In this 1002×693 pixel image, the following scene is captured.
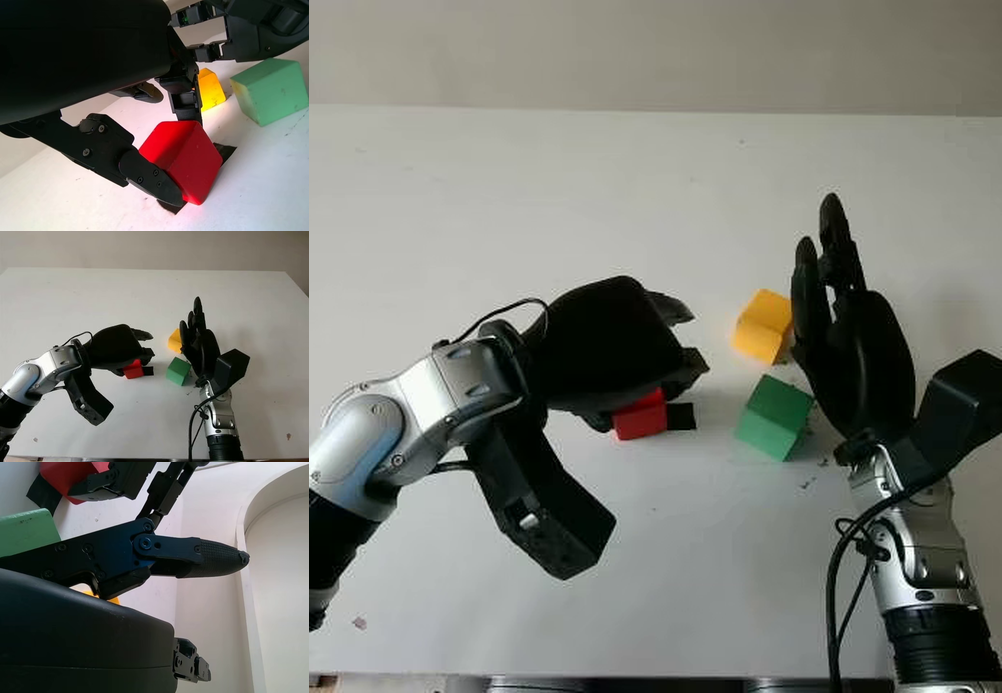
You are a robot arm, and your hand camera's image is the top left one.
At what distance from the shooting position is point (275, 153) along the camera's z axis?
0.159 m

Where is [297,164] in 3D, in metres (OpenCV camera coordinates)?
(0.108, 0.038, 0.141)

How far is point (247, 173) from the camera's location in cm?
15.6

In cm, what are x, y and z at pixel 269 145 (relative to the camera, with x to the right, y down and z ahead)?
(10.3, 2.9, 16.8)

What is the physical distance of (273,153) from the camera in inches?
6.31

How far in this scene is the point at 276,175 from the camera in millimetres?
142

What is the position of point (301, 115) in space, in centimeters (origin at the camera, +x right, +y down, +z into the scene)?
(14.2, 0.2, 18.1)

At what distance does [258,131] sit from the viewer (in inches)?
7.49

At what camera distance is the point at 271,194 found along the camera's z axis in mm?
133

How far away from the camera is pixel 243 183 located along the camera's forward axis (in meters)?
0.151

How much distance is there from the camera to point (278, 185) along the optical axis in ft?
0.445

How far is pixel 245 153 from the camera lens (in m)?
0.175
